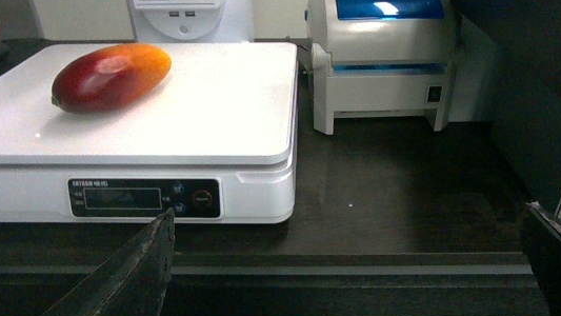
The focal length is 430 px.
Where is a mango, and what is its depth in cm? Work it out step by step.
Pixel: (108, 76)
Endpoints: (52, 90), (170, 67)
Apparent size = sqrt((170 - 52)**2 + (90 - 67)**2) = 120 px
True size ~ 11.5 cm
Distance from the camera = focal length * true size / apparent size = 430 * 11.5 / 120 = 41.2 cm
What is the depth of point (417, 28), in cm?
48.6
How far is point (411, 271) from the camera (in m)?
0.393
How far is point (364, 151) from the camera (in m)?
0.520
